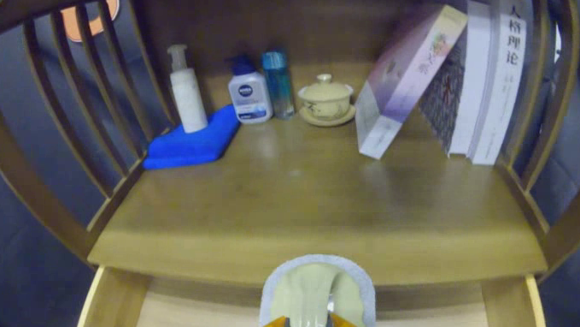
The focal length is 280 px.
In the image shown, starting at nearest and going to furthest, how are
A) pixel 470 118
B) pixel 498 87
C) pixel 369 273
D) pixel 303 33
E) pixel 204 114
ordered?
pixel 369 273
pixel 498 87
pixel 470 118
pixel 303 33
pixel 204 114

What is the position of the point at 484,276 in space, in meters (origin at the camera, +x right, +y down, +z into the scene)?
(0.173, 0.107, 0.178)

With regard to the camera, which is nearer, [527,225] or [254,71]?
[527,225]

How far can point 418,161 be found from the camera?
0.325m

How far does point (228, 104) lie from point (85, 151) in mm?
276

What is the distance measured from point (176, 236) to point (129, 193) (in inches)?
5.86

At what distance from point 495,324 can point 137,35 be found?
28.05 inches

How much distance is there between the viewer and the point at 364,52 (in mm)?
397

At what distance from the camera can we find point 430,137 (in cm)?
36.8

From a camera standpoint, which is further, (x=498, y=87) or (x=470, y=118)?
(x=470, y=118)

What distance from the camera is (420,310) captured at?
0.852 feet

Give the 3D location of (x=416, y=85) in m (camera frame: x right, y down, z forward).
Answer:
(0.133, -0.104, 0.268)

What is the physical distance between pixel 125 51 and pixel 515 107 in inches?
22.31

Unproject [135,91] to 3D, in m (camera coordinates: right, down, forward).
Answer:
(-0.253, -0.148, 0.386)

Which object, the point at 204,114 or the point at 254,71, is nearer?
the point at 254,71

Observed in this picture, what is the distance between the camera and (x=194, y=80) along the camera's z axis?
0.430 meters

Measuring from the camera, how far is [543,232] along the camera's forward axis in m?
0.180

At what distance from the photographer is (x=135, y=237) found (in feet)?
0.926

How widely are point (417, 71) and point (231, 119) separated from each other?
0.307m

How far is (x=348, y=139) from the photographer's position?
1.274 feet

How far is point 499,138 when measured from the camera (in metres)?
0.272

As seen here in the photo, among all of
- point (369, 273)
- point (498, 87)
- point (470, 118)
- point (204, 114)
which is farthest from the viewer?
point (204, 114)

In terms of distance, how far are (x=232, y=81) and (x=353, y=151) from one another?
0.744ft
